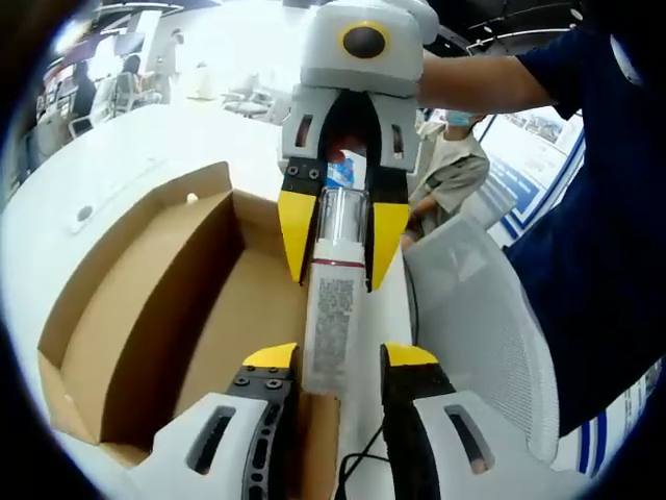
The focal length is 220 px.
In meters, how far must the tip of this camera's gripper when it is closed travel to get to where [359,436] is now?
0.156

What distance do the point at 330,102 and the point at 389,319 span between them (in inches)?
10.97

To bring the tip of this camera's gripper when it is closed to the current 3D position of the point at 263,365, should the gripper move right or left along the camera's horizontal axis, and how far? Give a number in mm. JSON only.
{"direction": "left", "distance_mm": 30}

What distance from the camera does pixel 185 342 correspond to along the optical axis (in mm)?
167

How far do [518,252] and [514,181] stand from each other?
5.357 ft

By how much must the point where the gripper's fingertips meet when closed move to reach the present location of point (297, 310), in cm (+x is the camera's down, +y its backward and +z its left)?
(2.5, -13.0, 5.1)

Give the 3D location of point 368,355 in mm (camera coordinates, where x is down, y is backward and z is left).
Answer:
(133, -248, -34)

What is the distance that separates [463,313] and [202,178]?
407 mm

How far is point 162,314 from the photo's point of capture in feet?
0.432

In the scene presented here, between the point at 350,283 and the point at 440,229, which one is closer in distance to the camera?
the point at 350,283

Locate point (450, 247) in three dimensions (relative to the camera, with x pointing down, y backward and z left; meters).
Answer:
(-0.002, -0.359, -0.194)

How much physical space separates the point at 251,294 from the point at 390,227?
0.200 metres

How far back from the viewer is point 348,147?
155mm

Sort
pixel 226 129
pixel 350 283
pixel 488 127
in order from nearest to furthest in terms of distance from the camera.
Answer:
pixel 350 283, pixel 226 129, pixel 488 127

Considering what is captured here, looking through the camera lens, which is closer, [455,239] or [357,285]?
[357,285]

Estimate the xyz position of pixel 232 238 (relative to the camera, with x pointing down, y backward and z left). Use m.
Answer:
(-0.013, -0.258, 0.140)

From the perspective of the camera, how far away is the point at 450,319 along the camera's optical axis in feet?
0.958

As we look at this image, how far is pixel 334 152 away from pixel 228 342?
207 mm

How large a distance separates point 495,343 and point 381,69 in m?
0.323

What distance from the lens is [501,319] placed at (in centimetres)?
23.5

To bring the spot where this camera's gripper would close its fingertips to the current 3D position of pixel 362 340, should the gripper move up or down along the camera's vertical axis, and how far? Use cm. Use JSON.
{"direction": "down", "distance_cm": 6.6}

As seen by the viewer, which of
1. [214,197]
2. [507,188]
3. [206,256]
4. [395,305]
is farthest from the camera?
[507,188]

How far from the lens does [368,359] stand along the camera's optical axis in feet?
0.799

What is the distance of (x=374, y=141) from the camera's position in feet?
0.419

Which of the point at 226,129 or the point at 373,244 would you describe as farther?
the point at 226,129

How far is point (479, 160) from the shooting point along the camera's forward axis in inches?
28.13

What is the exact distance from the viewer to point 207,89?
2.729 m
